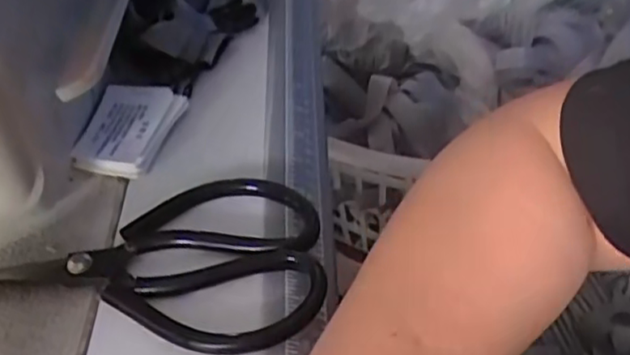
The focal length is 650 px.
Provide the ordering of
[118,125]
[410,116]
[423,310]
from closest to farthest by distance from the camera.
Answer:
[423,310]
[118,125]
[410,116]

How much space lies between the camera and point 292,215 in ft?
1.178

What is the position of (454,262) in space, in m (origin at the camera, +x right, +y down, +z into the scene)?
(0.058, 0.035, 0.269)

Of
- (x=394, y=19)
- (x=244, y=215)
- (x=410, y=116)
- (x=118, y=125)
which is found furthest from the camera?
(x=394, y=19)

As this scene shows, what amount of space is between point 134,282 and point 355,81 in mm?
450

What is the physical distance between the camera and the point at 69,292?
0.319m

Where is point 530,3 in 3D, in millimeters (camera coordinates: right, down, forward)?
(227, -183, 679)

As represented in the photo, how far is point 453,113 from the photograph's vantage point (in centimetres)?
66.2

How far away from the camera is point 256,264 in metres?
0.328

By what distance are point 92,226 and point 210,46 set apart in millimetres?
164

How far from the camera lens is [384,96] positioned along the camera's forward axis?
65.3 centimetres

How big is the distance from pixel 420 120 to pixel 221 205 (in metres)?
0.336

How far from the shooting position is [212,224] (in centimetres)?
34.8

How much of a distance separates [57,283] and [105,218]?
0.048 meters

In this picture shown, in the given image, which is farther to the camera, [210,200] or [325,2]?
[325,2]

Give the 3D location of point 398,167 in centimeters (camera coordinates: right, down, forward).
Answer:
(7.7, -0.9, 59.1)

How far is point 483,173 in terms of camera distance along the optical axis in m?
0.297

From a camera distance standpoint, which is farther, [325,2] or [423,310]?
[325,2]

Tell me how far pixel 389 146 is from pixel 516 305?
1.117ft

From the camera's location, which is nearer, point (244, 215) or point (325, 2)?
point (244, 215)

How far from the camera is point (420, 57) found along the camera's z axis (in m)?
0.757

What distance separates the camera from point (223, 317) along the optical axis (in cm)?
31.5

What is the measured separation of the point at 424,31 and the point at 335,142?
205 millimetres
